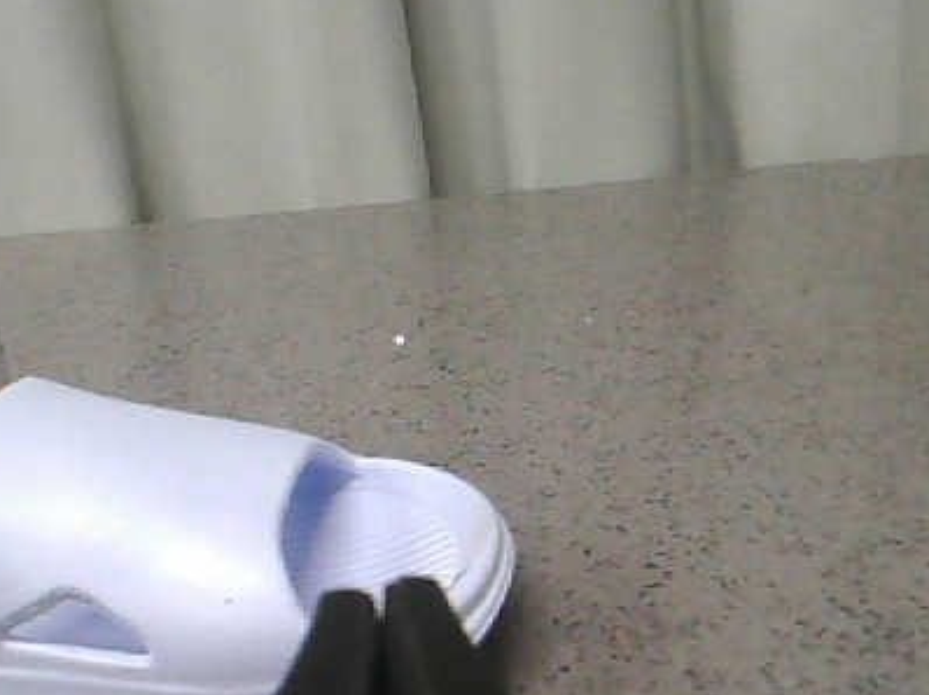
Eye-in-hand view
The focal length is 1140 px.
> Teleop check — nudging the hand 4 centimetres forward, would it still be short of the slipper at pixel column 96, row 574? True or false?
True
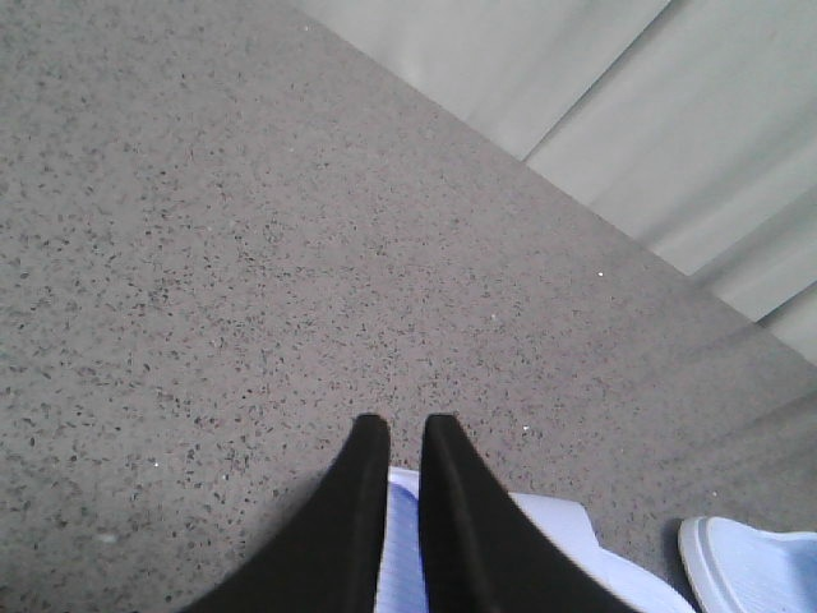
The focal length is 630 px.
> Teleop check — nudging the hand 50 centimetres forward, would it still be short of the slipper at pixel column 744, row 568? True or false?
False
